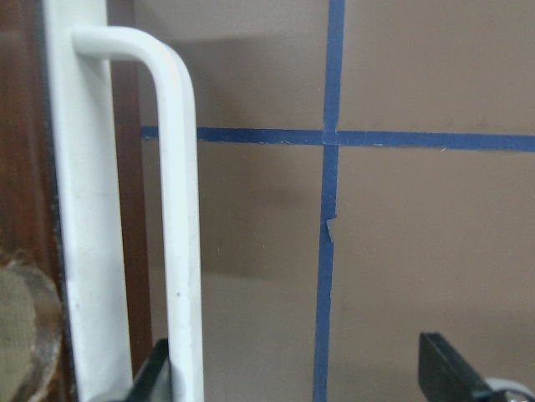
Operator: Hey, is the white bar handle at column 180, row 209 within 0.05 m of your fingertips right now? Yes or no?
Robot: No.
